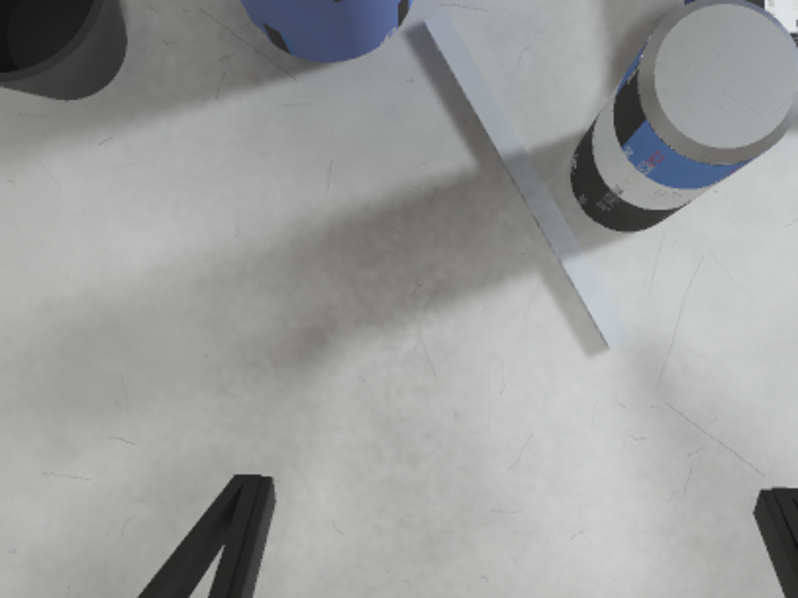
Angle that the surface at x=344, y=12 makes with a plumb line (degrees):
1°
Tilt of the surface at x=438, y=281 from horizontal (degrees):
0°
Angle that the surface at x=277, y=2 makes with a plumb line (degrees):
1°
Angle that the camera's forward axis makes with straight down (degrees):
6°
